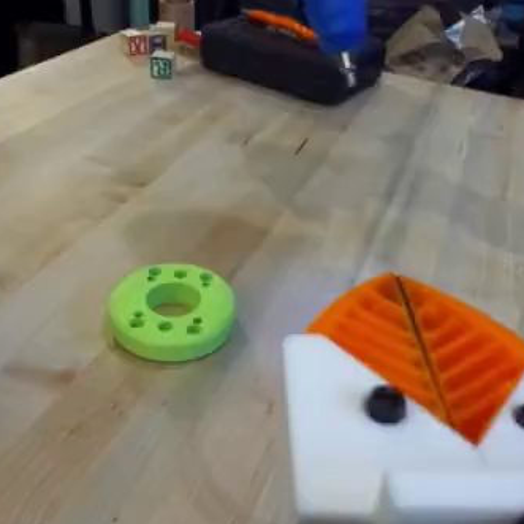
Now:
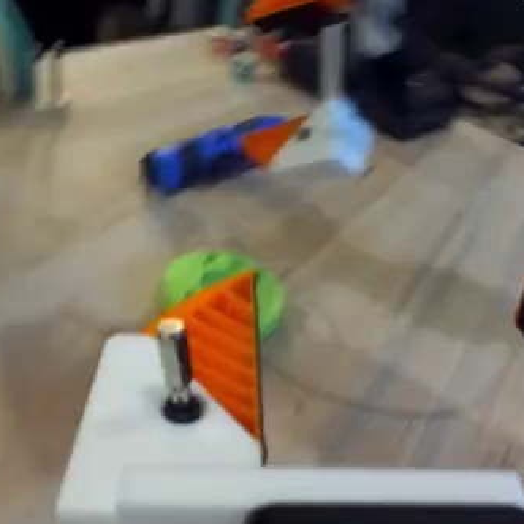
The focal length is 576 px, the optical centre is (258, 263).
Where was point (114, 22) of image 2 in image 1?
[32, 44]
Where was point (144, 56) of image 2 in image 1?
[55, 78]
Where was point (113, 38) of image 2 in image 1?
[32, 62]
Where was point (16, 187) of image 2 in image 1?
out of view
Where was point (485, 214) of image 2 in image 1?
[425, 162]
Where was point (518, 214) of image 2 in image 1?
[458, 154]
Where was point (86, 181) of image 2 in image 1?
[14, 222]
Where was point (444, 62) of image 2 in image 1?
moved
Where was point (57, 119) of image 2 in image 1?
out of view
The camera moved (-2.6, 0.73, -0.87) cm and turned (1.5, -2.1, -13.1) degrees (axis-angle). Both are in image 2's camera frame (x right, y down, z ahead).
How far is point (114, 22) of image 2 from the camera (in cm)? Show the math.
Same point in image 1: (32, 44)
Lens distortion: small
Without the rotation = (32, 44) rotated by (-1.5, 2.1, 13.1) degrees = (110, 22)
Shift in x = 110 - 114 = -4 px, too small to triangulate
Depth by eye ≈ 236.0 cm
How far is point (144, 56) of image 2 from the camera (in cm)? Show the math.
Same point in image 1: (55, 78)
Lens distortion: small
Without the rotation = (55, 78) rotated by (-1.5, 2.1, 13.1) degrees = (124, 58)
Shift in x = 124 - 144 = -20 px
Pixels from centre = 124 - 258 = -134 px
Depth = (focal length * move right - pixels from centre * move ahead) / shift = (576 * (-2.6) - (-134) * (-0.87)) / (-20) = (-1497.6 - 116.58) / (-20) = -1614.18 / (-20) = 80.7 cm
